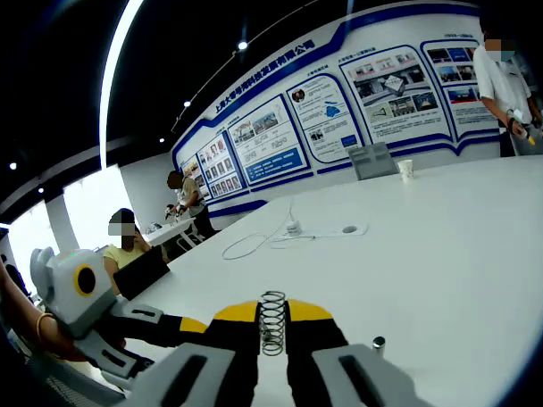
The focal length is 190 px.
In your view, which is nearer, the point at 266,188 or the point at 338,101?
the point at 338,101

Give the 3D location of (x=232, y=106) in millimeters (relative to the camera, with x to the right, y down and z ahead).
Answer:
(-630, -1578, 2721)

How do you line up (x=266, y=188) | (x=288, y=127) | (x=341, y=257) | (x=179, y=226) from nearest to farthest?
(x=341, y=257) → (x=179, y=226) → (x=288, y=127) → (x=266, y=188)

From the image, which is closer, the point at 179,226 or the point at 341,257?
the point at 341,257

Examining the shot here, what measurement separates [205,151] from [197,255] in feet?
10.644

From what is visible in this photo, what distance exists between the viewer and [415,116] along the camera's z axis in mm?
1355

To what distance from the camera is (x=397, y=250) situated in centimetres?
29.1

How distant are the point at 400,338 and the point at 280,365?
14.6cm

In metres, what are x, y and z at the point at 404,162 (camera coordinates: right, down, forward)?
(0.548, -0.176, 0.627)

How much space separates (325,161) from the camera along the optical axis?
2.224m

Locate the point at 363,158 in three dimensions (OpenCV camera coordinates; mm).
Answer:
(894, -452, 1654)

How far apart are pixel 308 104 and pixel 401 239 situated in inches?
84.87

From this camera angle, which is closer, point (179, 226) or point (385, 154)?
point (385, 154)

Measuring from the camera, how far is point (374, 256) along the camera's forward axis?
1.012 feet

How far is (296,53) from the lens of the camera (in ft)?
5.920

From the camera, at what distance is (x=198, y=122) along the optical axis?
3340 mm

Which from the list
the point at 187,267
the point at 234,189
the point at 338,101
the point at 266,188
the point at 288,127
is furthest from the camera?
the point at 234,189

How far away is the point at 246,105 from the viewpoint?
256.1 centimetres

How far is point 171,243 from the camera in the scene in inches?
84.85

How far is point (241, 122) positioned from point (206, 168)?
4.563ft

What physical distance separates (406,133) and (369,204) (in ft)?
5.279

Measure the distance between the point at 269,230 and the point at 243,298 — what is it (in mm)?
376

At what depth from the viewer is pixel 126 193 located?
11.322ft
